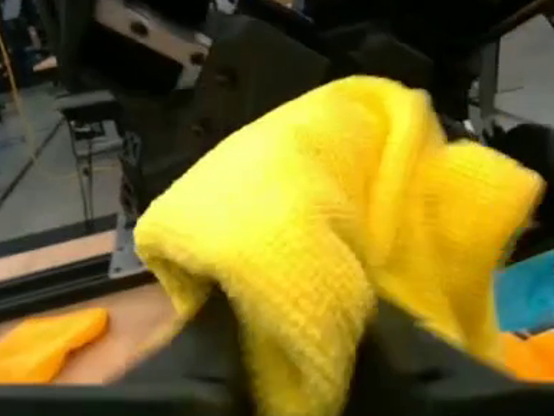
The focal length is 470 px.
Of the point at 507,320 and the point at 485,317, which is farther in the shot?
the point at 507,320

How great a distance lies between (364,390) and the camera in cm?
7.1

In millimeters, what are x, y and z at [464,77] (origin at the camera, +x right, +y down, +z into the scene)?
(61, -43, 158)

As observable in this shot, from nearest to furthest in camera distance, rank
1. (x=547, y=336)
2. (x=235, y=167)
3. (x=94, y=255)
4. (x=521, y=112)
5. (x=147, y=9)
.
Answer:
(x=235, y=167), (x=147, y=9), (x=547, y=336), (x=94, y=255), (x=521, y=112)

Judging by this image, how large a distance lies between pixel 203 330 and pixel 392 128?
0.064 metres

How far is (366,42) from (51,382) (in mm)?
436

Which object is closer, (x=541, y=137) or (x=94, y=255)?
(x=541, y=137)

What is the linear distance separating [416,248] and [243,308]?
44 millimetres

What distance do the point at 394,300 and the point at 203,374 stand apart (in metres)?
0.049

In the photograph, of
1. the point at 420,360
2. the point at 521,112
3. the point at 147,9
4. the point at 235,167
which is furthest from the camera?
the point at 521,112

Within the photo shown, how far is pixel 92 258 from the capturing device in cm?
61.1

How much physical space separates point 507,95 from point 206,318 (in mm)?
3665

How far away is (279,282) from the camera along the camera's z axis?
0.077 m

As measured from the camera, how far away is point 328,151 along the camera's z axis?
3.85 inches

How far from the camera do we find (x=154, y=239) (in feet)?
0.294

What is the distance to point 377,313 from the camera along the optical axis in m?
0.081

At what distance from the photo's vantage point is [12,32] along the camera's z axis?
4.695 meters

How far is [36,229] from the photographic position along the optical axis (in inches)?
114.33

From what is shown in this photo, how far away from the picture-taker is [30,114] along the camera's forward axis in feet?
16.374

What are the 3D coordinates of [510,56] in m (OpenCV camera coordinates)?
(1.987, -1.294, 4.132)

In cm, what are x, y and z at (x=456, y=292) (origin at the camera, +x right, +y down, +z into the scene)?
(3.9, 1.9, 10.5)

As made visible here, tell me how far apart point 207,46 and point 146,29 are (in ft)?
0.065

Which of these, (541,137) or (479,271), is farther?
(541,137)
